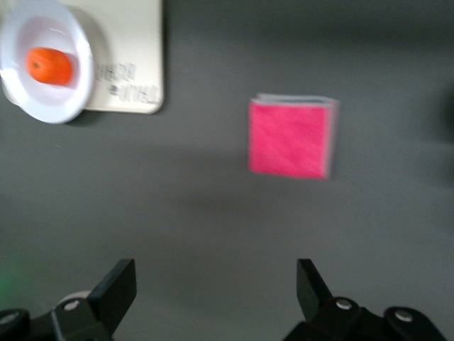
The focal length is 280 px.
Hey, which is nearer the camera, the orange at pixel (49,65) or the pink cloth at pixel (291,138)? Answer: pink cloth
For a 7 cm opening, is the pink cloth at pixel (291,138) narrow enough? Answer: No.
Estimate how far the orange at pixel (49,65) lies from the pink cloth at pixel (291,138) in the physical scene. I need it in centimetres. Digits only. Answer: 44.6
